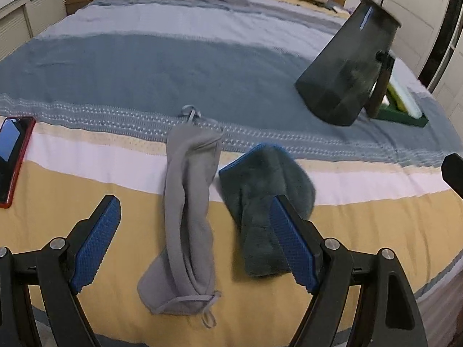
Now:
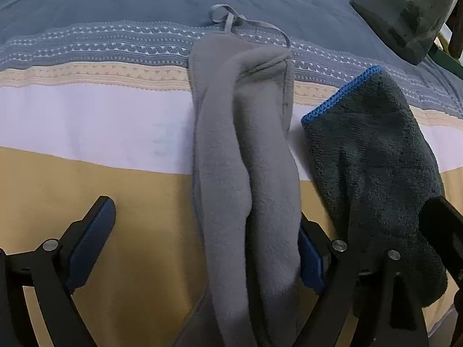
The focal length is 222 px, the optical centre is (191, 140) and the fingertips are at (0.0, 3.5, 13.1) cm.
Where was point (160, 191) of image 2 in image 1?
[148, 201]
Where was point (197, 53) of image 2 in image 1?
[171, 135]
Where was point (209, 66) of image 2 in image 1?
[176, 143]
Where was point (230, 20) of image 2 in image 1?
[192, 115]
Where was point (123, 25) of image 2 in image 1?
[133, 113]
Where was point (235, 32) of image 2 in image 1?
[195, 121]
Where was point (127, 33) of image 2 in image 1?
[135, 119]
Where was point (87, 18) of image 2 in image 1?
[109, 100]
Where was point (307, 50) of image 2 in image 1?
[238, 131]
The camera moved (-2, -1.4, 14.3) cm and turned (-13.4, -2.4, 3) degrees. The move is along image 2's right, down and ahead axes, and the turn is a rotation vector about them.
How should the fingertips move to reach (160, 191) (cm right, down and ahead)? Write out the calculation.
Same point in image 1: (148, 201)
Lens distortion: small
Corrected for the turn = (148, 201) rotated by (13.4, 2.4, -3) degrees = (161, 149)
Shift in y = 149 - 191 = -42 px
Pixels from centre = 149 - 140 = 9 px
Depth = (focal length * move down - pixels from centre * move ahead) / shift = (222 * (-1.4) - 9 * 14.3) / (-42) = (-310.8 - 128.7) / (-42) = -439.5 / (-42) = 10.5 cm
Right of the camera = (x - centre x) * depth / focal length = (160 - 191) * 10.5 / 222 = -1.5 cm
Down from the camera = (y - centre y) * depth / focal length = (191 - 140) * 10.5 / 222 = 2.4 cm
From the fingertips = (right, down, depth) - fingertips = (-1.5, 2.4, 10.5) - (0.0, 3.5, 13.1) = (-1.5, -1.1, -2.6) cm
Is that point where the fingertips would close? maybe
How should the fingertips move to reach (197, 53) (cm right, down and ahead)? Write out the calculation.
Same point in image 1: (171, 135)
Lens distortion: too large to triangulate
Estimated depth: about 14.8 cm
Right of the camera: about 0.5 cm
Down from the camera: about -6.1 cm
From the fingertips = (right, down, depth) - fingertips = (0.5, -6.1, 14.8) - (0.0, 3.5, 13.1) = (0.5, -9.6, 1.7) cm
Is that point where the fingertips would close? no
